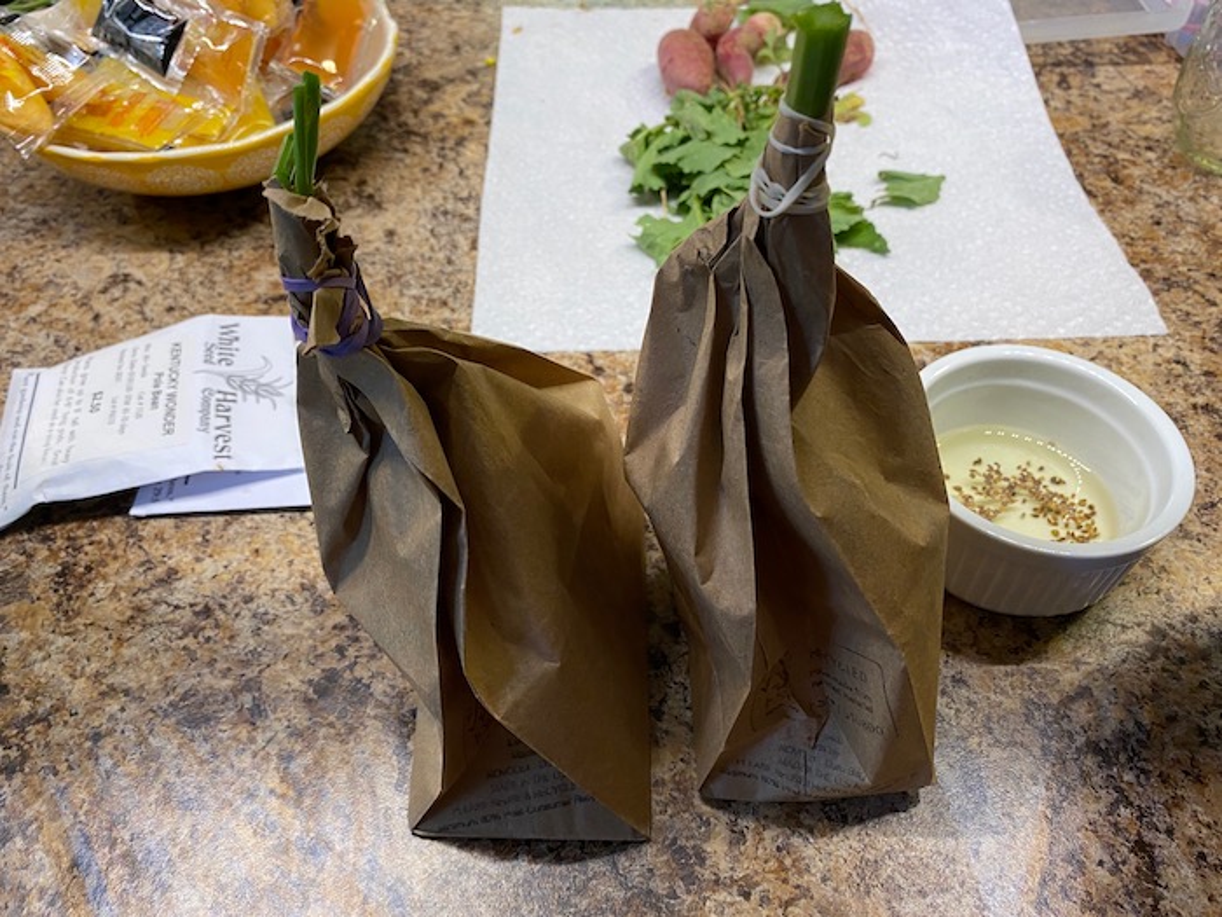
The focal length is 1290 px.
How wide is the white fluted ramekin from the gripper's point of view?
approximately 9.3 centimetres
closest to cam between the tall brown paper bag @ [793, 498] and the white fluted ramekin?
the tall brown paper bag
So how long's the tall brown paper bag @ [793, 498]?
approximately 19.7 centimetres
